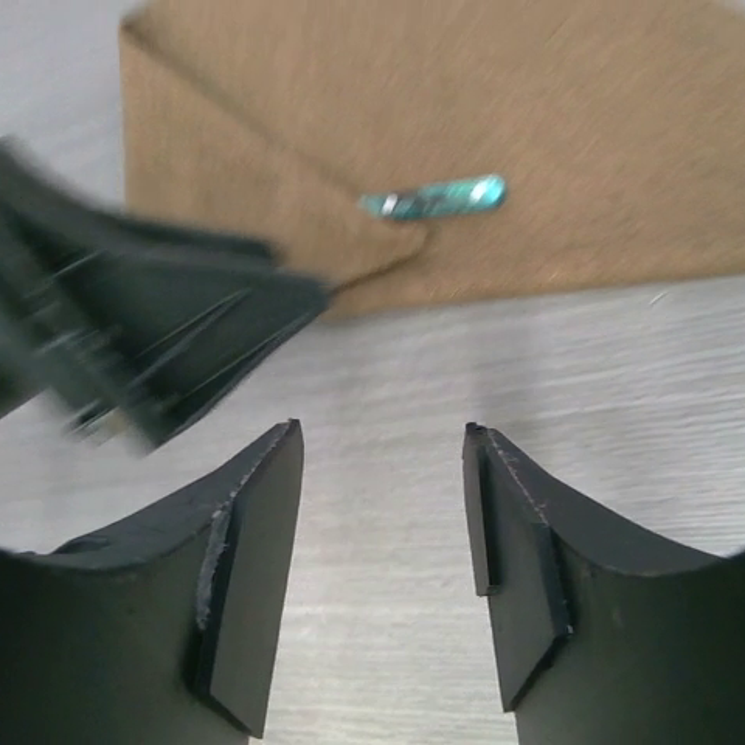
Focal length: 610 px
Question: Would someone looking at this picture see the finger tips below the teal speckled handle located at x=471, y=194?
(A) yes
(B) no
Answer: A

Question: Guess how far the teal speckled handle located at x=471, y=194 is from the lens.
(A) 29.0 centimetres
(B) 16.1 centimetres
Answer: A

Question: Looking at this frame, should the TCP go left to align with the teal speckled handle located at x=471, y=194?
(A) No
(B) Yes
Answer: A

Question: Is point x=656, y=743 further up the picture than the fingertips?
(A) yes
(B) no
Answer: B

